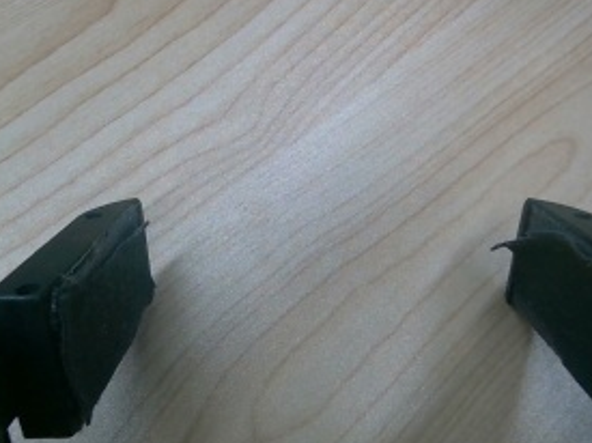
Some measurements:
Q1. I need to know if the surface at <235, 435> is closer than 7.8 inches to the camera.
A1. Yes

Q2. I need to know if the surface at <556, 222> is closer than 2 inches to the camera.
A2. No

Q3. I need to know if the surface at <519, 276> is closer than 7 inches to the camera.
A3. Yes

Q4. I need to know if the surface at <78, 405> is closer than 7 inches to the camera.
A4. Yes

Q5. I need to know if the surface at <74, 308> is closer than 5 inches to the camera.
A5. Yes

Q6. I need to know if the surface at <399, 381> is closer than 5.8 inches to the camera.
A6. Yes

